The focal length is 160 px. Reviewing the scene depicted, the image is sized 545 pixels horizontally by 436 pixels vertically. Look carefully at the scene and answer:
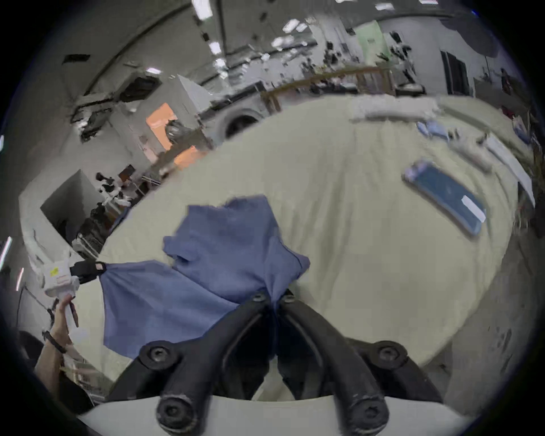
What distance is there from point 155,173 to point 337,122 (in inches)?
74.09

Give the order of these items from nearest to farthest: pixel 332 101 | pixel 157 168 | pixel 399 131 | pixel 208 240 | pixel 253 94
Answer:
1. pixel 208 240
2. pixel 399 131
3. pixel 332 101
4. pixel 253 94
5. pixel 157 168

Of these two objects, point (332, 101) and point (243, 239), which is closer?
point (243, 239)

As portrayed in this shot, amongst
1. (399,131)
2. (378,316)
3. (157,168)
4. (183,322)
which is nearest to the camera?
(378,316)

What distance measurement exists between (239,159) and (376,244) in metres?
0.494

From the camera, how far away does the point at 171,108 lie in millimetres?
4309

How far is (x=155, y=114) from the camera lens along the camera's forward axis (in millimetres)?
4227

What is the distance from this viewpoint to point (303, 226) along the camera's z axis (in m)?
0.232

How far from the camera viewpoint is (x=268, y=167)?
39.0 cm

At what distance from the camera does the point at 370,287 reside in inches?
5.54

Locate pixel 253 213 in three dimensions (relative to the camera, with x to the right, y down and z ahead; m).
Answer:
(-0.029, -0.007, 0.241)

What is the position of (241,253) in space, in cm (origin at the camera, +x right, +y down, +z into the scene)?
(-3.9, 4.3, 19.5)

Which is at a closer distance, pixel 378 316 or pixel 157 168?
pixel 378 316

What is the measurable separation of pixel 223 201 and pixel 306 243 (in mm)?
244

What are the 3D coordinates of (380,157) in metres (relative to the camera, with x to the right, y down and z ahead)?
(0.208, -0.116, 0.252)

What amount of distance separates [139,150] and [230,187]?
651.3 cm

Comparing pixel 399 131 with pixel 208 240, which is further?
pixel 399 131

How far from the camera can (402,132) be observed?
27.3 centimetres

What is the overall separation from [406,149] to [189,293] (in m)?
0.455

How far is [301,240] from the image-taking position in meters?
0.217

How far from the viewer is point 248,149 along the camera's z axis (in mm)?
562

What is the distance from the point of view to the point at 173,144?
4.750 ft

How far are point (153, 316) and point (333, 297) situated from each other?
257 mm
